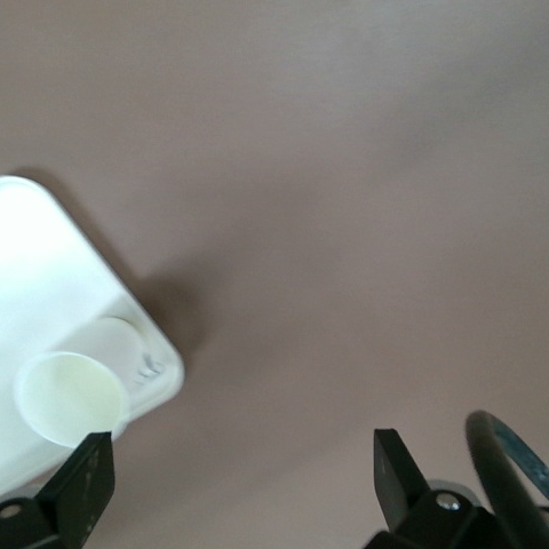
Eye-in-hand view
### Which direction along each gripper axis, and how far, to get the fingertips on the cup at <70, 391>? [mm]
Shift 129 mm to the left, 37 mm down and 141 mm forward.

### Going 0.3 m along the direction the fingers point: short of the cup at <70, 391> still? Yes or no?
no

